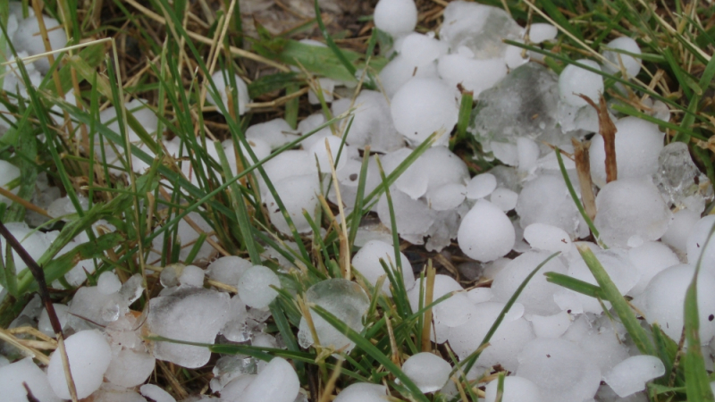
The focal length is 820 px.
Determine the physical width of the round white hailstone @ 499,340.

about 18 millimeters

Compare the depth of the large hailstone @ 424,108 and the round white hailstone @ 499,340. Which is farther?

the large hailstone

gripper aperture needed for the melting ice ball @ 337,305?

about 16 millimeters

